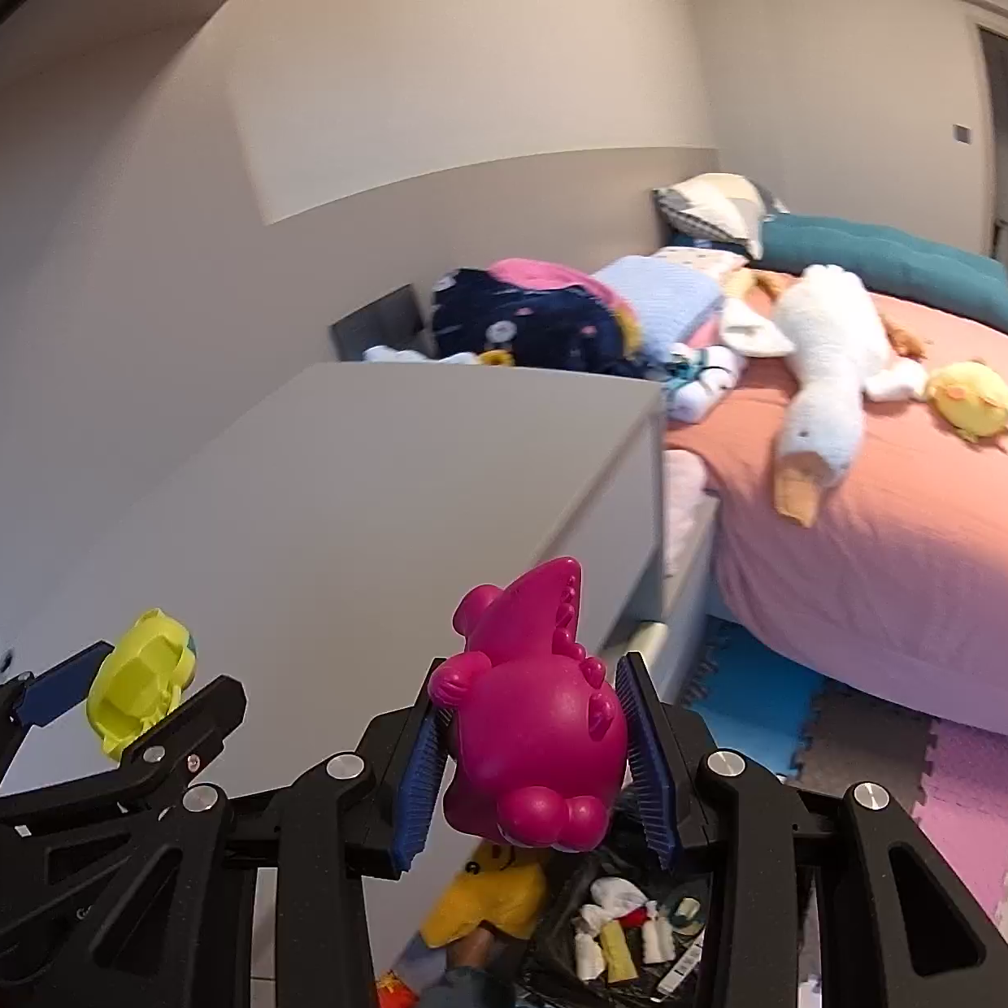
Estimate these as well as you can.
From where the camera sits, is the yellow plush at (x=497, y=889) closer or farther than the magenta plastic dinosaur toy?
farther

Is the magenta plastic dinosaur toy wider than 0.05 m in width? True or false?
false

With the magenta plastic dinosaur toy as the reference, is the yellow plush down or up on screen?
down

